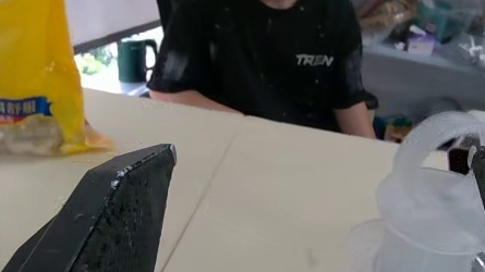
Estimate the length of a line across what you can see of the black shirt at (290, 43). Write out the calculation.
Actual size ≈ 44.7 cm
Edges: (173, 18), (360, 59)
Size in pixels = √((360 - 173)² + (59 - 18)²) = 191 px
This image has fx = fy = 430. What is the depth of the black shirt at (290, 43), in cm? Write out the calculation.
Distance = focal length · actual size / size in pixels = 430 · 44.7 / 191 = 100.6 cm
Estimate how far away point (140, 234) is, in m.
0.080
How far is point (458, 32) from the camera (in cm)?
154.0
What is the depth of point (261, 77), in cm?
98.8
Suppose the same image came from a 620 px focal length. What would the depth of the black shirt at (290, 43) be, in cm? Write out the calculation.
Distance = focal length · actual size / size in pixels = 620 · 44.7 / 191 = 145.1 cm
